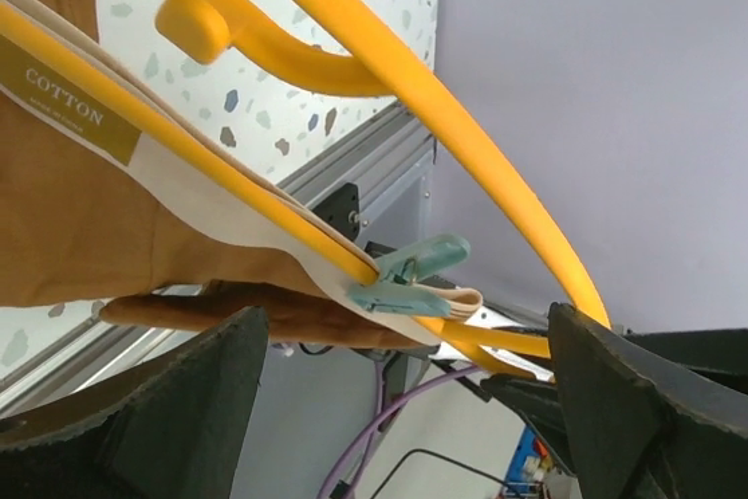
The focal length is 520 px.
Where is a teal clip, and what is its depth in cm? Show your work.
Position in the image: (394, 294)
Endpoints: (409, 247), (409, 314)
Size in pixels = 314 - 247 = 67 px
Physical size ≈ 2.2 cm
Depth = focal length · physical size / size in pixels = 520 · 2.2 / 67 = 17.1 cm
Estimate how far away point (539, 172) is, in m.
0.67
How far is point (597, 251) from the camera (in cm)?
68.5
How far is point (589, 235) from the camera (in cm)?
67.9
